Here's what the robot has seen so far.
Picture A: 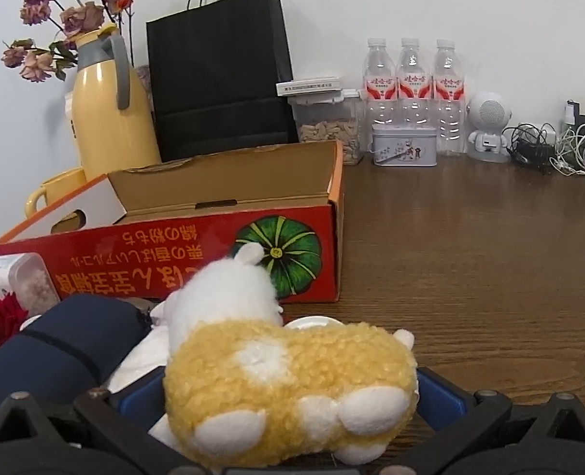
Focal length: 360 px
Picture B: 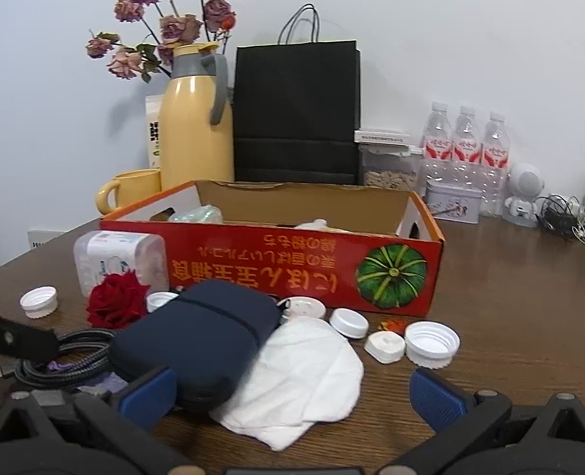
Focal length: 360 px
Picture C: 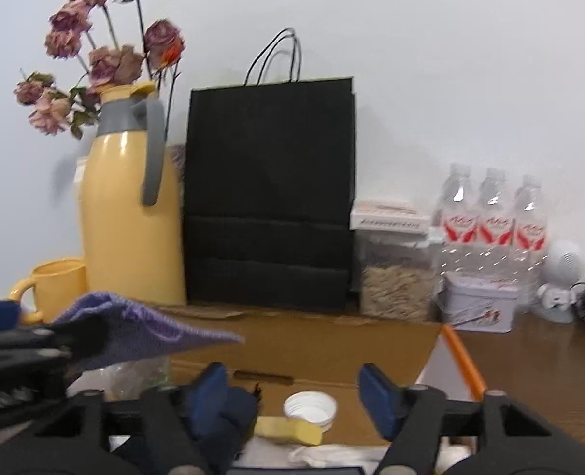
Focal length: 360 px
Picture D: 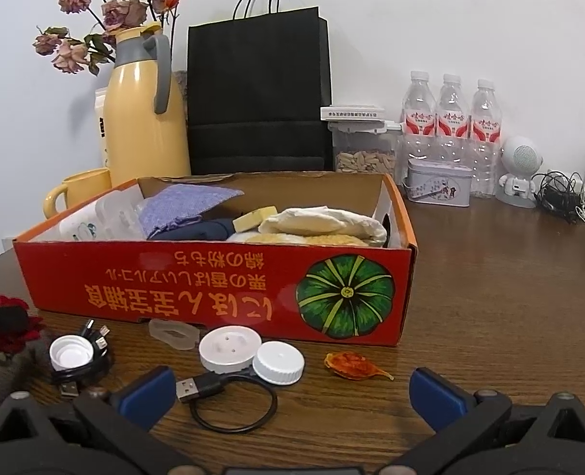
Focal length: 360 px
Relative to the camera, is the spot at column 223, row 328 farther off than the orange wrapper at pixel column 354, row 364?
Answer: yes
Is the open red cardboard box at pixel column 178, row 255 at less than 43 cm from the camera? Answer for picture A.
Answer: yes
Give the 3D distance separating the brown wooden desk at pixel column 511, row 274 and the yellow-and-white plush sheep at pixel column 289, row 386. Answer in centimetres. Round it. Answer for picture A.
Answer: The straight-line distance between the brown wooden desk at pixel column 511, row 274 and the yellow-and-white plush sheep at pixel column 289, row 386 is 22 cm.
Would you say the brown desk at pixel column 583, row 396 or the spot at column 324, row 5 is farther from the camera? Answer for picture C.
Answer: When the brown desk at pixel column 583, row 396 and the spot at column 324, row 5 are compared by camera distance, the farther is the spot at column 324, row 5.
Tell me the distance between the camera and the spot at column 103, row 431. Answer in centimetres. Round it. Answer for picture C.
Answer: From where the picture was taken, the spot at column 103, row 431 is about 7 cm away.
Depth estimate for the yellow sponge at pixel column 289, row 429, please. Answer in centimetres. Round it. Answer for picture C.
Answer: The yellow sponge at pixel column 289, row 429 sits 17 cm from the camera.
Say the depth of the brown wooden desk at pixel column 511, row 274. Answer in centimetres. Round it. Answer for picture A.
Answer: The distance between the lens and the brown wooden desk at pixel column 511, row 274 is 25 cm.
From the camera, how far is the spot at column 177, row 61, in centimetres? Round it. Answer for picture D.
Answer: The estimated depth of the spot at column 177, row 61 from the camera is 69 cm.
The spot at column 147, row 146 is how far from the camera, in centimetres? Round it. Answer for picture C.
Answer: Seen from the camera, the spot at column 147, row 146 lies at a depth of 37 cm.
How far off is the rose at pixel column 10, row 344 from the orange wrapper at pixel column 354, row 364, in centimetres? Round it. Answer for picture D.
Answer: Straight-line distance, the orange wrapper at pixel column 354, row 364 to the rose at pixel column 10, row 344: 23 cm.
